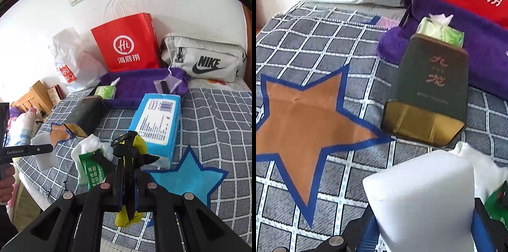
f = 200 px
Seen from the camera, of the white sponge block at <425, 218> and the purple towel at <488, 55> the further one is the purple towel.
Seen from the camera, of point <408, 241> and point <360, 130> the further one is point <360, 130>.
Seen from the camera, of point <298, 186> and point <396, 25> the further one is point <396, 25>.
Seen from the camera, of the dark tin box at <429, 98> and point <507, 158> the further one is point <507, 158>.
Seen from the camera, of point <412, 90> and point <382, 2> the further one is point <382, 2>.
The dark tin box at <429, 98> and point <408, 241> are 0.130 meters apart.
